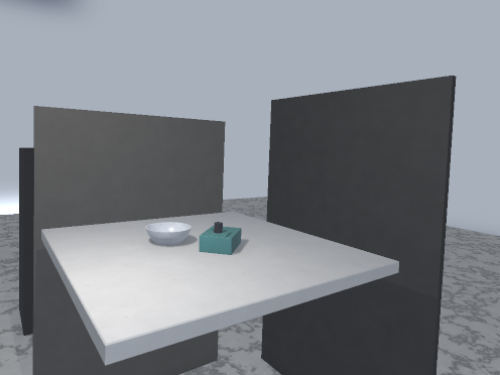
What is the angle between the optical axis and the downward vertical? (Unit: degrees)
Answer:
~83°
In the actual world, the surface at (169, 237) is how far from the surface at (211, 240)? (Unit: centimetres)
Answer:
~11.0 cm
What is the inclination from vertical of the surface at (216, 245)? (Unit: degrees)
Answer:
~0°
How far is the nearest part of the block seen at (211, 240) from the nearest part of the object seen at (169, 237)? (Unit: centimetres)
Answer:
~4.3 cm
